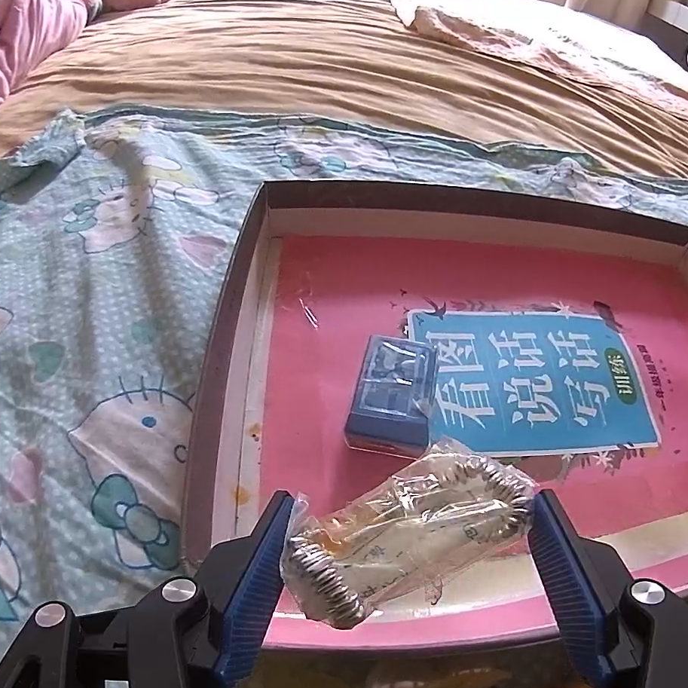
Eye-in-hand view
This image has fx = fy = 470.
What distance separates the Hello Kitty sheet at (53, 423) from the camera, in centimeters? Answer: Depth: 16.8 centimeters.
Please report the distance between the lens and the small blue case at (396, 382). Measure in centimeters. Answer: Depth: 17.6 centimeters.
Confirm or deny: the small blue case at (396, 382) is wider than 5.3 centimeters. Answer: No
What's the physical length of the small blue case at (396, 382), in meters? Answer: I make the small blue case at (396, 382) about 0.046 meters.
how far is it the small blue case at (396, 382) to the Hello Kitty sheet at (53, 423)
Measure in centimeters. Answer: They're about 16.0 centimeters apart.
